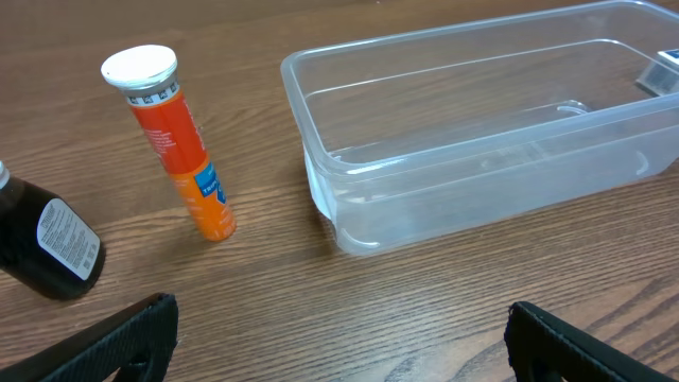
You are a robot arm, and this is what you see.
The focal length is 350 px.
the container near (474, 121) distance (gripper tips) (cm): 30.2
sideways and up-down end effector shift to the white cap near (140, 67) (cm; use signs: + is right and down): -9.5, -5.4
lateral gap from the fingertips to the dark bottle (cm; count right as positive): -17.3
range to the white cap near (140, 67) (cm): 16.3
